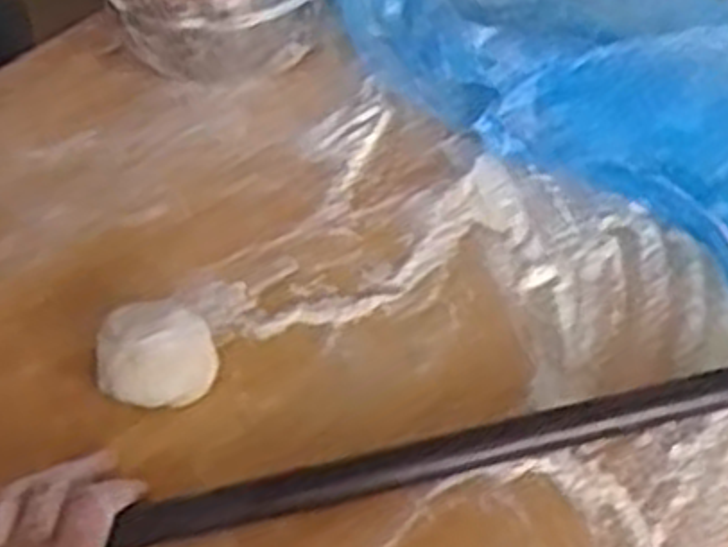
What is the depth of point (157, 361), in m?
0.677
